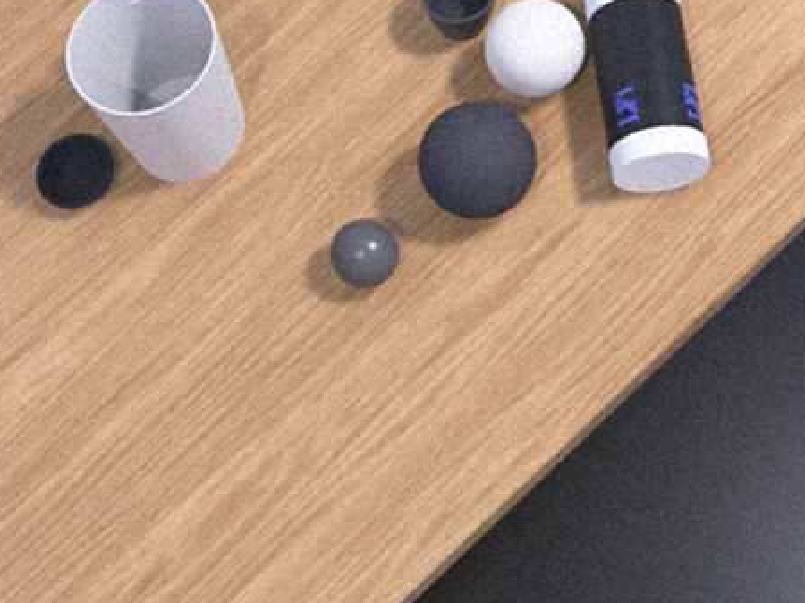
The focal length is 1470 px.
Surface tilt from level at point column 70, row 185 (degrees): 0
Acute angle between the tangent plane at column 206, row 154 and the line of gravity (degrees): 4
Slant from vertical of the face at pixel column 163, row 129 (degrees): 3
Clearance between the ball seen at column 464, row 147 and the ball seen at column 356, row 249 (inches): 1
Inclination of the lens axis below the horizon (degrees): 70
